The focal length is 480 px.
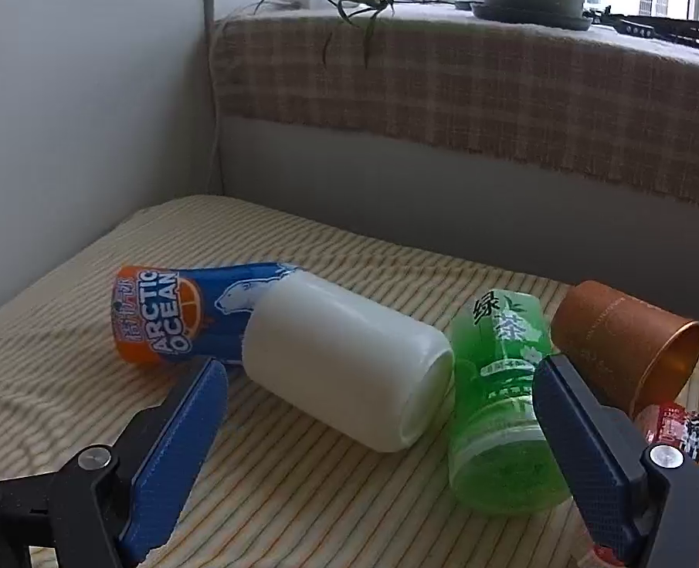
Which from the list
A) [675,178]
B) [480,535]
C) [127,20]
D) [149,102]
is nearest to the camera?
[480,535]

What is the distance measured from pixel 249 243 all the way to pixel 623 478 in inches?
15.59

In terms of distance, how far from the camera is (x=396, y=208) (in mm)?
526

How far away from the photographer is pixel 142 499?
70mm

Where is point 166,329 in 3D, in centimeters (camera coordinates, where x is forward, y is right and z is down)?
(26.8, -10.9, 2.9)

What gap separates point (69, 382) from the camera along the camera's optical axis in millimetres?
282

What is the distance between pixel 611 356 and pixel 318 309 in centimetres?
16.2

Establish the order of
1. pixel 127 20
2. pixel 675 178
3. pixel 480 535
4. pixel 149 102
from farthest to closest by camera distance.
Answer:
pixel 149 102
pixel 127 20
pixel 675 178
pixel 480 535

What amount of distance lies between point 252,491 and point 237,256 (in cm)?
23.4

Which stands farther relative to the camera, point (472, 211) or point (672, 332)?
point (472, 211)

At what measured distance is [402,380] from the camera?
0.695 feet

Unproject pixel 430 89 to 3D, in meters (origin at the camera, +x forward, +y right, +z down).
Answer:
(0.440, 0.080, -0.193)

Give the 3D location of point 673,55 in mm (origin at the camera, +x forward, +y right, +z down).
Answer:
(312, 285, -195)

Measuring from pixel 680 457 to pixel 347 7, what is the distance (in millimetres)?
445

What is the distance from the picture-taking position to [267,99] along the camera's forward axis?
21.48 inches

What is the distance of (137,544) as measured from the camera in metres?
0.07

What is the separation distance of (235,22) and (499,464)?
55.8cm

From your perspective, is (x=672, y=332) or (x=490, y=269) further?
(x=490, y=269)

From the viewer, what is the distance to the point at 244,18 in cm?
51.5

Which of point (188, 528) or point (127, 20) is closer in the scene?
point (188, 528)

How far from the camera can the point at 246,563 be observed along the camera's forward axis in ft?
0.62

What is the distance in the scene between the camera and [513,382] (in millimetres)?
203

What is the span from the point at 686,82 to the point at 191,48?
56.4 cm
